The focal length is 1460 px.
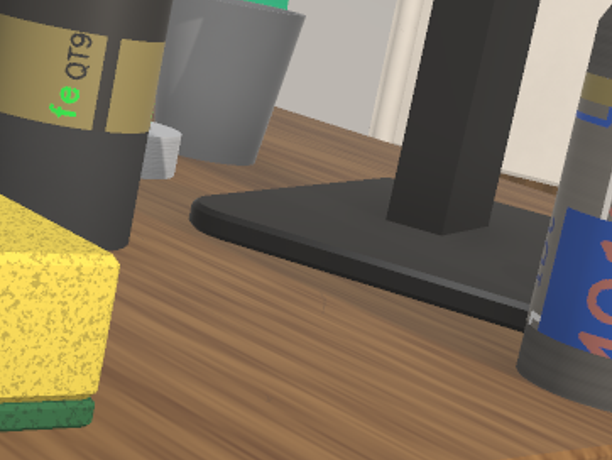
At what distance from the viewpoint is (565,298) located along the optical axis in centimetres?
41.7

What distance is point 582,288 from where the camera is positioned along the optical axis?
41.3cm

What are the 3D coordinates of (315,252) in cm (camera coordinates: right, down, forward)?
(0.3, 0.8, 52.0)

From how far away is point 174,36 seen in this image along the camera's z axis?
713 millimetres

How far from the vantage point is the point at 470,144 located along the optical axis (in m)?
0.589

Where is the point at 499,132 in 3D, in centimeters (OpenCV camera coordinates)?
(8.1, -4.1, 61.6)

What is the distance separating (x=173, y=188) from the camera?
2.059 feet

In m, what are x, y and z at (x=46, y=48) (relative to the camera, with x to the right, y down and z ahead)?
(-0.081, -0.057, 0.457)

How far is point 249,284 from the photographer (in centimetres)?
47.7

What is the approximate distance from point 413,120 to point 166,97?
6.98 inches

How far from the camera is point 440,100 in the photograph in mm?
583

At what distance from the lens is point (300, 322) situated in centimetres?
44.2

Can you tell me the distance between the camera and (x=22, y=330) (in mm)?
295
